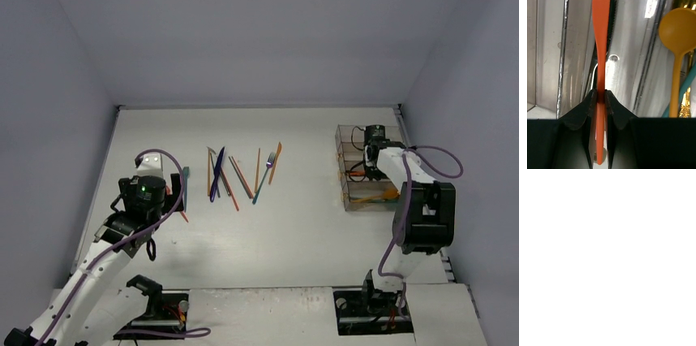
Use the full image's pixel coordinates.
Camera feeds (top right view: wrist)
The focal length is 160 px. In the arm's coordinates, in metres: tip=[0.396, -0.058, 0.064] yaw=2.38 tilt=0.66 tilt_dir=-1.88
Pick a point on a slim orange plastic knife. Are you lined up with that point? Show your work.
Slim orange plastic knife: at (602, 24)
Going straight down, the gripper lands at: (600, 93)
Gap right in the picture ≈ 0.004 m
Gap up in the picture ≈ 0.063 m
Picture right, in the arm's axes = (cos(yaw), sin(yaw)) = (cos(2.38), sin(2.38)) = (-0.724, 0.690)
Picture up, in the arm's axes = (-sin(yaw), cos(yaw)) = (-0.690, -0.724)
Move = gap right × picture right + gap up × picture up = 0.004 × (-0.724, 0.690) + 0.063 × (-0.690, -0.724) = (-0.046, -0.043) m
Goal = tip + move = (0.396, -0.058) + (-0.046, -0.043) = (0.350, -0.101) m
Length of the move = √((-0.046)² + (-0.043)²) = 0.063 m
Lined up (within 0.02 m)? 0.063 ≥ 0.02, so no
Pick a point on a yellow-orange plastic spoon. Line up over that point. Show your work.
Yellow-orange plastic spoon: at (681, 29)
Going straight down, the gripper lands at: (600, 93)
Gap right in the picture ≈ 0.068 m
Gap up in the picture ≈ 0.058 m
Picture right, in the arm's axes = (cos(yaw), sin(yaw)) = (cos(2.38), sin(2.38)) = (-0.724, 0.690)
Picture up, in the arm's axes = (-sin(yaw), cos(yaw)) = (-0.690, -0.724)
Move = gap right × picture right + gap up × picture up = 0.068 × (-0.724, 0.690) + 0.058 × (-0.690, -0.724) = (-0.089, 0.005) m
Goal = tip + move = (0.396, -0.058) + (-0.089, 0.005) = (0.307, -0.053) m
Length of the move = √((-0.089)² + 0.005²) = 0.089 m
Lined up already (within 0.02 m)? 0.089 ≥ 0.02, so no
